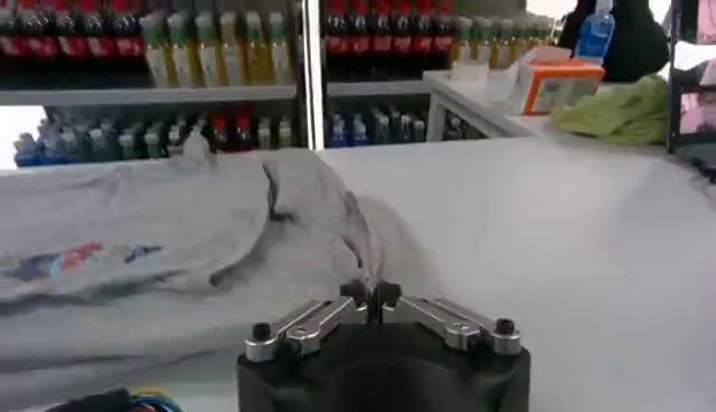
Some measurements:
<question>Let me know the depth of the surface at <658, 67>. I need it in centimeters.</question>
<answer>102.9</answer>
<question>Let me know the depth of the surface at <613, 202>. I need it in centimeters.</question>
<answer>42.2</answer>
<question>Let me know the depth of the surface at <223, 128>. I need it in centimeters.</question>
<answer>121.9</answer>
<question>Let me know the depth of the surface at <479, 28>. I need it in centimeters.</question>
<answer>123.8</answer>
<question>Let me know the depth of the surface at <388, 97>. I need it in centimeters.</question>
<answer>146.3</answer>
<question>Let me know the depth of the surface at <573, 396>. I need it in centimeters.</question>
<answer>21.5</answer>
